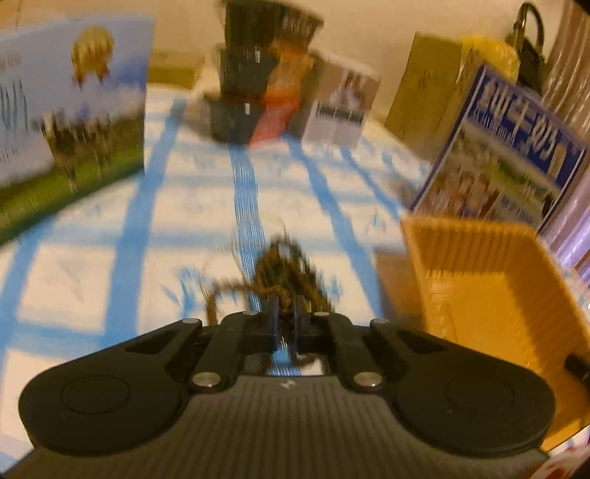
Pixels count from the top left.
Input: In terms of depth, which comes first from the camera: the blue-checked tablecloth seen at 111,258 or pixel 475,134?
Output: the blue-checked tablecloth seen at 111,258
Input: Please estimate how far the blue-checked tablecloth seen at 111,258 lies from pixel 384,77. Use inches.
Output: roughly 48.3 in
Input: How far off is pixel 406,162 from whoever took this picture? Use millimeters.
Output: roughly 644 mm
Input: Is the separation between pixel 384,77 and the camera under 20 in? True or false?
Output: false
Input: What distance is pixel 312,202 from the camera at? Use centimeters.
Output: roughly 35.9 cm
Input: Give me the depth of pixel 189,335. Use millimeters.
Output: roughly 81 mm
